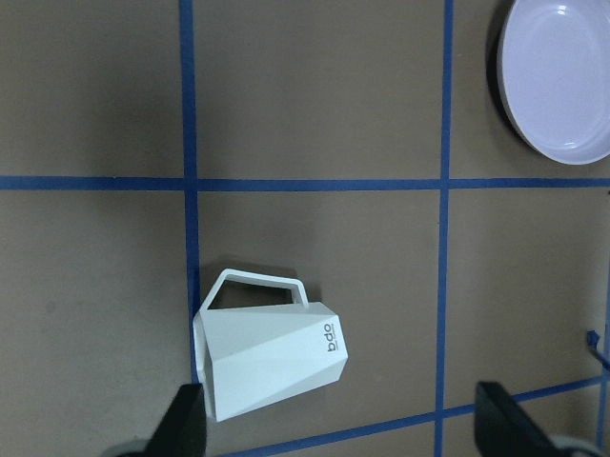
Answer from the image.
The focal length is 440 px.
### The point at <404, 49> closer than the point at <117, 312>? (yes/no)
no

### The point at <127, 234> closer than the point at <352, 405>? (yes/no)
yes

### If you measured straight from the point at <547, 318> to the point at <127, 234> with a ruler, what would you get?
44.7 centimeters

### How far does the point at <553, 15> lie from the point of view of this shot?
44.3 centimeters

